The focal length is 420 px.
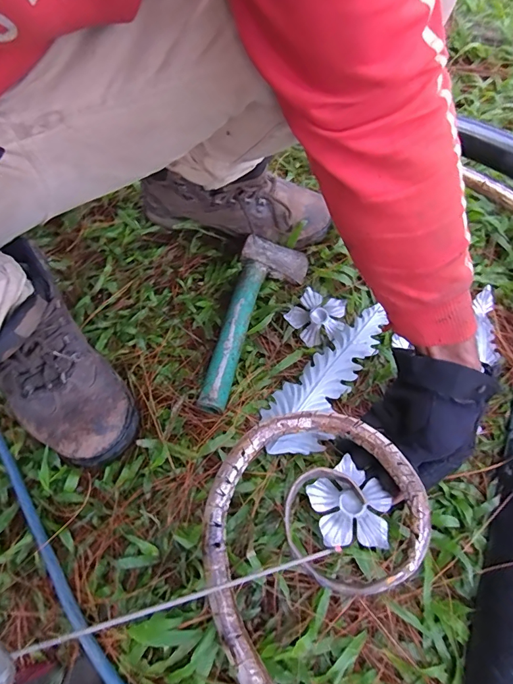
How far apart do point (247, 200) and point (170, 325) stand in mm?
192

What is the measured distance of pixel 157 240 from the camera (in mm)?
618

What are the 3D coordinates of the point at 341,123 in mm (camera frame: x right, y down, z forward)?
(52, -134, 256)

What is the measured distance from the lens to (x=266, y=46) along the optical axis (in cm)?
24.1

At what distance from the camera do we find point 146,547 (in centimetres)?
40.2

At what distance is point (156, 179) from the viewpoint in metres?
0.52

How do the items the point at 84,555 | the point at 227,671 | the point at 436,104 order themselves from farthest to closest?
the point at 84,555 > the point at 227,671 > the point at 436,104

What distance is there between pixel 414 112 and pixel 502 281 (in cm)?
38.7

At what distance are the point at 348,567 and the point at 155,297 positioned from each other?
15.39 inches

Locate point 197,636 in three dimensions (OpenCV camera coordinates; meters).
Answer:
(-0.050, 0.253, 0.356)

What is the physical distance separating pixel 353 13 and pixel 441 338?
0.25 metres

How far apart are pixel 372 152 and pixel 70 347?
0.35 meters

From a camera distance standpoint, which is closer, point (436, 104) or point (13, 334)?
point (436, 104)

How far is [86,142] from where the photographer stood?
1.154 ft

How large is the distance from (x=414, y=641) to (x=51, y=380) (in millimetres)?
419

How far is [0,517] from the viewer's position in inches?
16.32

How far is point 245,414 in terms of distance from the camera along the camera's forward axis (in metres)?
0.47

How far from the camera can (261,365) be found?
0.51 meters

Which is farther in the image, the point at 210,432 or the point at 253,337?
the point at 253,337

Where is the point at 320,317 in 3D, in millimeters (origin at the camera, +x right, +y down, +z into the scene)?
(82, -31, 533)

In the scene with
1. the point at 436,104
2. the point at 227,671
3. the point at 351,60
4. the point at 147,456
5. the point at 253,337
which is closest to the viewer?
the point at 351,60

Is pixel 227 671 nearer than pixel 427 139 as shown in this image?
No

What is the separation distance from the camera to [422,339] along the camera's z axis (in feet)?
1.20
